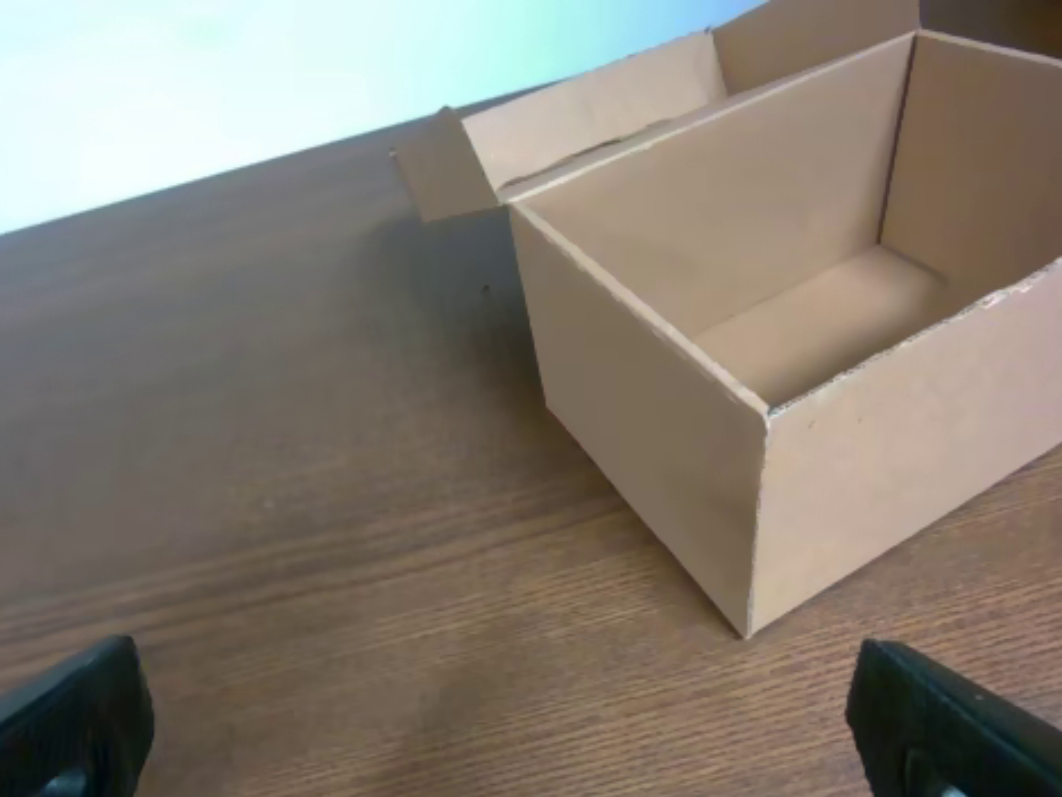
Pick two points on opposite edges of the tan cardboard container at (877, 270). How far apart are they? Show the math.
True size ~ 16.6 cm
Edge pixels: (783, 79), (1020, 464)
Size in the image = sqrt((1020 - 783)**2 + (464 - 79)**2) = 452 px
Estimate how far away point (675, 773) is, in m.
0.213
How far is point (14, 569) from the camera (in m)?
0.318
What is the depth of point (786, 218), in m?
0.324
